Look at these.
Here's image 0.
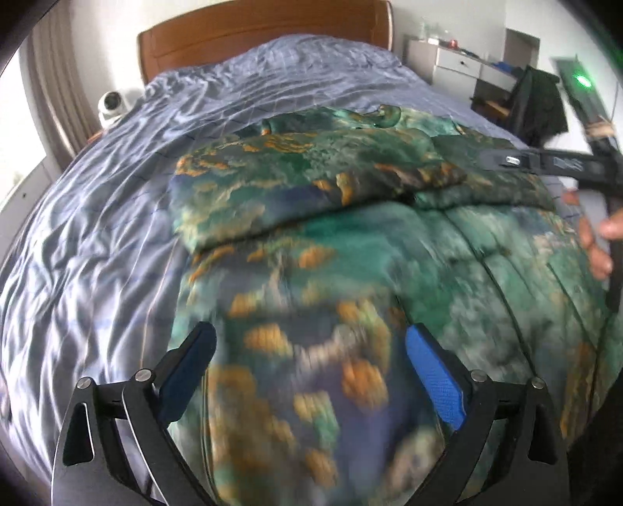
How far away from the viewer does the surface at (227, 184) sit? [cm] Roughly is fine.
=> 22 centimeters
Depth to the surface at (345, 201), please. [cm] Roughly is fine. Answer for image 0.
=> 22 centimeters
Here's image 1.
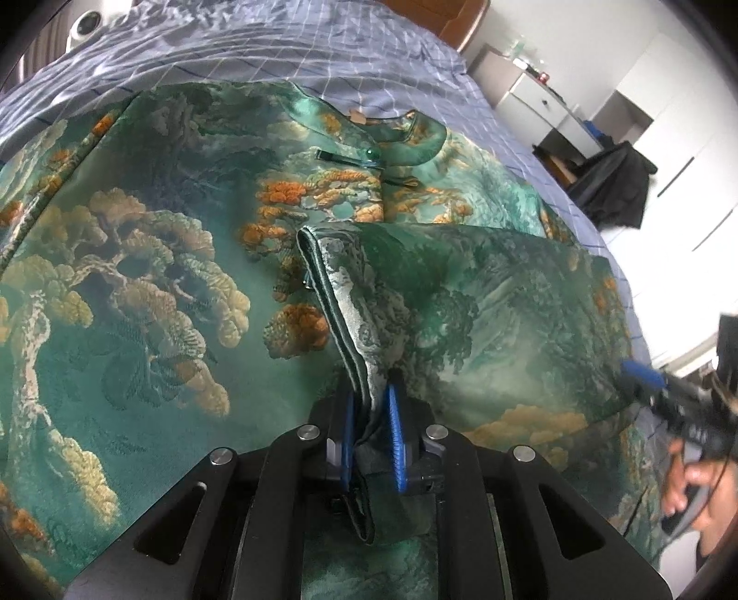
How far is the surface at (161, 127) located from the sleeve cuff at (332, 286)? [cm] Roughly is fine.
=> 16 centimeters
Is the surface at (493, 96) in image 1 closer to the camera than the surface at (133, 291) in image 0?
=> no
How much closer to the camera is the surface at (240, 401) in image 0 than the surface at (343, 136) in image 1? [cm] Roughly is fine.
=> 7 centimeters
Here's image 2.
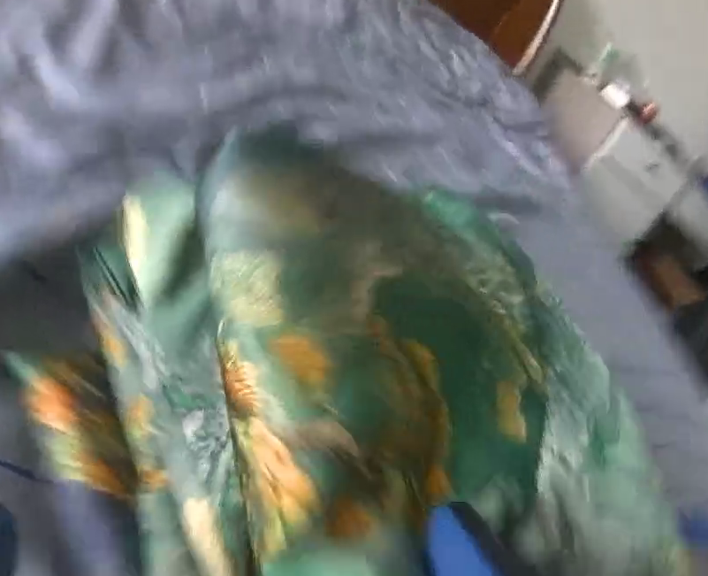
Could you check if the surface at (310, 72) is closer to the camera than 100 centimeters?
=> yes
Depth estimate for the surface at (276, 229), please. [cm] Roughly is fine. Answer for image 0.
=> 21 centimeters
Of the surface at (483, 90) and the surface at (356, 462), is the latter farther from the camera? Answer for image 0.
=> no
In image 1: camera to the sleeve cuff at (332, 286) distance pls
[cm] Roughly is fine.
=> 10 centimeters
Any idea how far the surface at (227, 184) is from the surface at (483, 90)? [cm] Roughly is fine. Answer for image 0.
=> 224 centimeters
